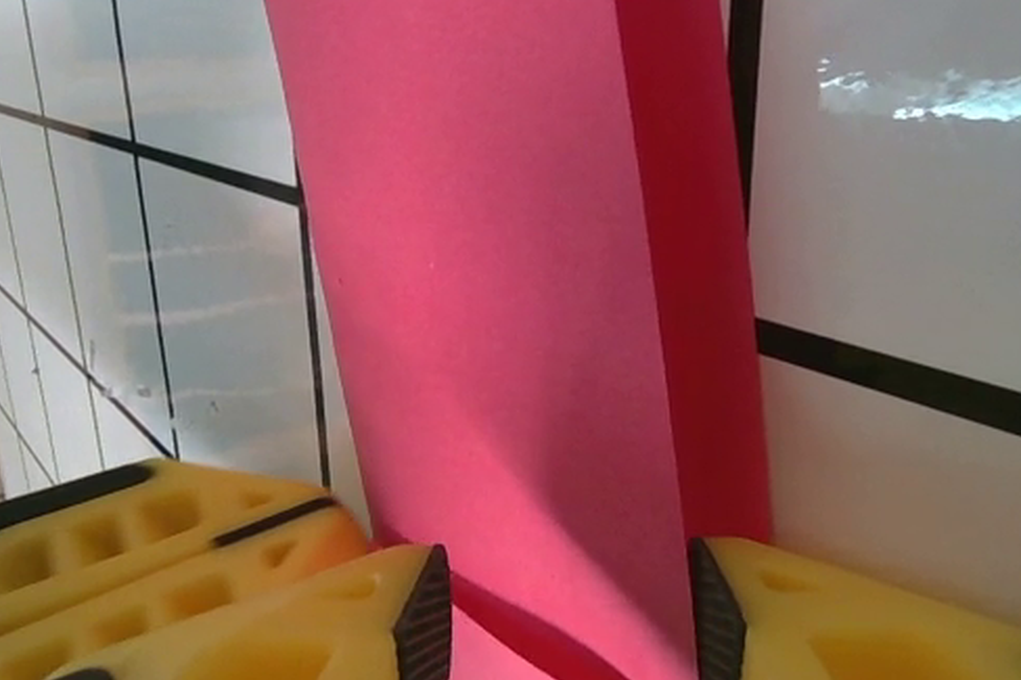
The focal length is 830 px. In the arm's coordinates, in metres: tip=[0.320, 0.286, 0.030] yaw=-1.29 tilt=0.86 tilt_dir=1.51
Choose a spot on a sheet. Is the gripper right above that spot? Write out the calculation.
Sheet: at (488, 291)
Where the gripper would land: (665, 531)
Offset right in the image: about -0.033 m
Offset up in the image: about 0.026 m
Image right, in the arm's axes = (cos(yaw), sin(yaw)) = (cos(-1.29), sin(-1.29)) = (0.277, -0.961)
Image up, in the arm's axes = (-sin(yaw), cos(yaw)) = (0.961, 0.277)
Move = offset right * image right + offset up * image up = -0.033 * (0.277, -0.961) + 0.026 * (0.961, 0.277) = (0.016, 0.039) m
New position = tip + move = (0.320, 0.286) + (0.016, 0.039) = (0.336, 0.325) m
Distance to move = sqrt(0.016^2 + 0.039^2) = 0.042 m
Lined up (within 0.02 m)? 0.042 >= 0.02, so no
